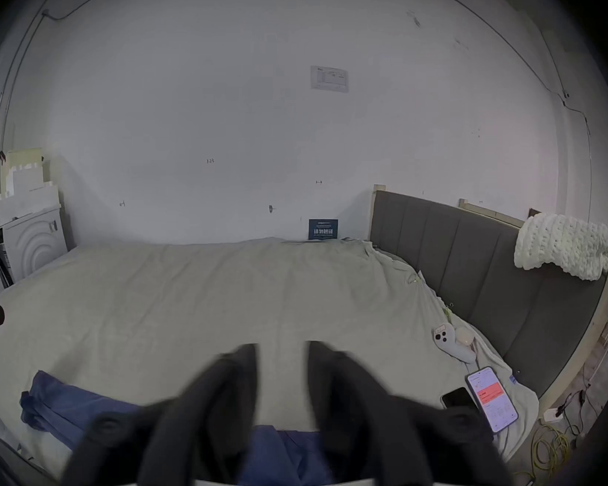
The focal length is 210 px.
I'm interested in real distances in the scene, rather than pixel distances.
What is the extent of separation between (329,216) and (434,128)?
1.013m

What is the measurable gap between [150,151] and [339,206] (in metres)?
1.184

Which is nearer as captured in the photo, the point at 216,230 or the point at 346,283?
the point at 346,283

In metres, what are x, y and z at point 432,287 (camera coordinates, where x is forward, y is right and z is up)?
(0.634, 0.448, -0.146)

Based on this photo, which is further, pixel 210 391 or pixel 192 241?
pixel 192 241

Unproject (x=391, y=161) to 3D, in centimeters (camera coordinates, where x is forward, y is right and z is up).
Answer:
(119.1, 55.2, 51.1)

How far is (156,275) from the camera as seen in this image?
679 mm

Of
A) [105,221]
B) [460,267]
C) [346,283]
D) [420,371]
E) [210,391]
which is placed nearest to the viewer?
[210,391]

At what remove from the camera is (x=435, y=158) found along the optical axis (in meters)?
1.222

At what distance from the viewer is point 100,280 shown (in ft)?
1.856

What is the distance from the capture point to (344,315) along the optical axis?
0.536 m

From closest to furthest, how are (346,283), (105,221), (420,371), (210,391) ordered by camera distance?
(210,391) → (420,371) → (346,283) → (105,221)

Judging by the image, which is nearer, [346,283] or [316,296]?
[316,296]

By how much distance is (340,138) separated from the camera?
1108mm

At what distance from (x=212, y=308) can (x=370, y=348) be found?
431mm

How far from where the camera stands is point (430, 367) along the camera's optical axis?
1.169 feet

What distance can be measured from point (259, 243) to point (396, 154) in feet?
3.289

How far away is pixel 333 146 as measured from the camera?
3.662 feet

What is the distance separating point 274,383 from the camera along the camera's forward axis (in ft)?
1.099

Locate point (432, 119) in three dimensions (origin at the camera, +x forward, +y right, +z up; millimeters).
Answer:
(1131, 911, 865)

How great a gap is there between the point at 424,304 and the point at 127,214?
160.2cm

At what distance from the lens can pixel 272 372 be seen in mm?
360

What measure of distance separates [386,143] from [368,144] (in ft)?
0.403
